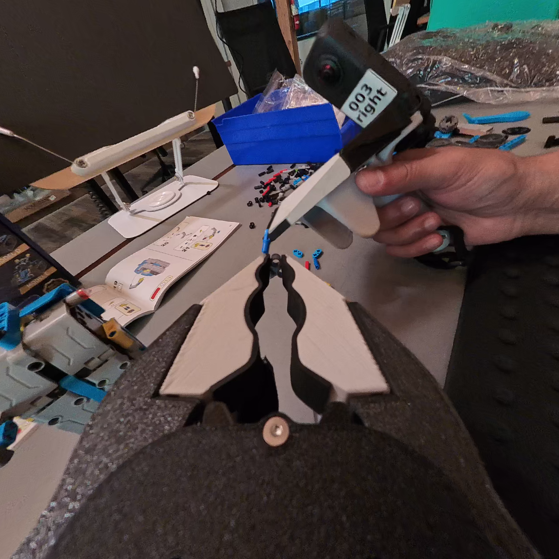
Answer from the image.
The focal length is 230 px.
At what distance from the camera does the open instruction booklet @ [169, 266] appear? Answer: 331mm
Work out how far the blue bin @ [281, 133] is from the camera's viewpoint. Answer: 463mm
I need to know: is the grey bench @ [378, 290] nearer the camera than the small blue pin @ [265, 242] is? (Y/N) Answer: N
